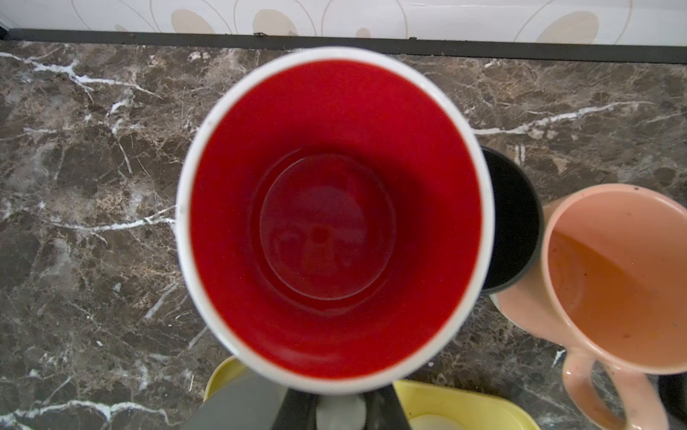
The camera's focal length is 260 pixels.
> Estimate the camera's range to the spot at [102, 80].
31.2 centimetres
> The spot at [601, 50] — depth?
27.3 centimetres
> Estimate the real-world distance between the spot at [333, 357] and the spot at [181, 339].
23.5 centimetres
> The spot at [339, 356] — depth?
7.6 centimetres
